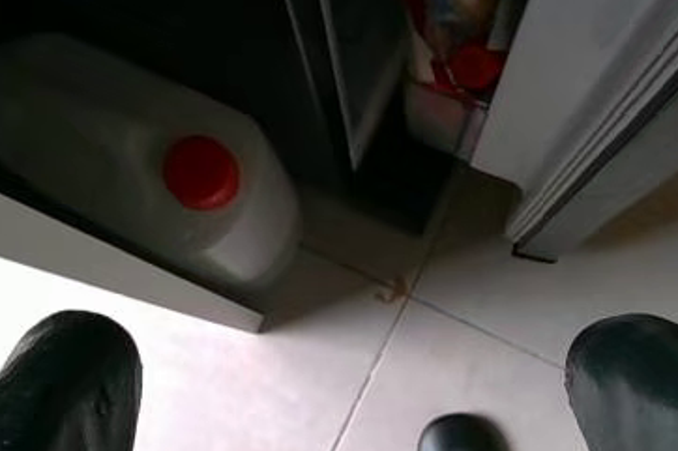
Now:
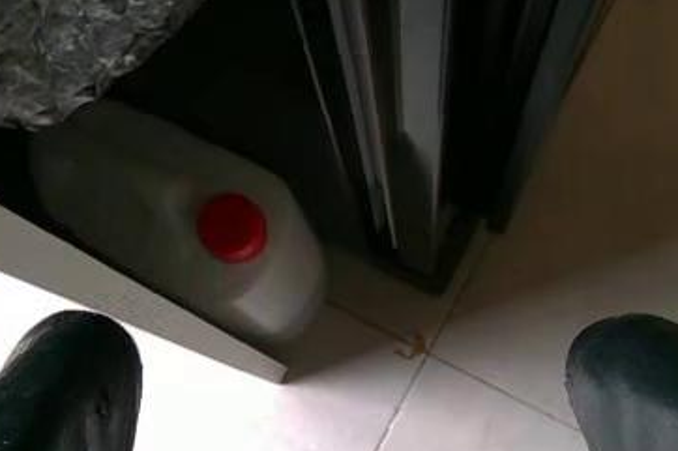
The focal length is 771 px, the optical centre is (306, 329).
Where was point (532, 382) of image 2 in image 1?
[518, 322]
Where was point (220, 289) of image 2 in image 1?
[190, 238]
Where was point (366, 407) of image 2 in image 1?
[346, 353]
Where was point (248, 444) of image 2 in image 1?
[226, 397]
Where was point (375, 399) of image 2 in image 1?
[356, 345]
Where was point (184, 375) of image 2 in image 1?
[155, 331]
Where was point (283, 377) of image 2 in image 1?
[260, 326]
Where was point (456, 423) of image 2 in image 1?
[439, 367]
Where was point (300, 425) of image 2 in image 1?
[279, 375]
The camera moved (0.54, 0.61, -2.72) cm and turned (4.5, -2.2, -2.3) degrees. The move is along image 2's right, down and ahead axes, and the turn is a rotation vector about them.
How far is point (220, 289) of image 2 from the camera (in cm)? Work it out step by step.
Match in image 1: (190, 238)
Lens distortion: small
Corrected for the turn = (190, 238) rotated by (-4.5, 2.2, 2.3) degrees = (223, 295)
Shift in y = 295 - 289 = 6 px, too small to triangulate
Depth by eye ≈ 48.3 cm
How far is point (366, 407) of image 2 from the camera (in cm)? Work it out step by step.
Match in image 1: (346, 353)
Lens distortion: small
Corrected for the turn = (346, 353) rotated by (-4.5, 2.2, 2.3) degrees = (374, 416)
Shift in y = 416 - 407 = 9 px, too small to triangulate
Depth by eye ≈ 68.1 cm
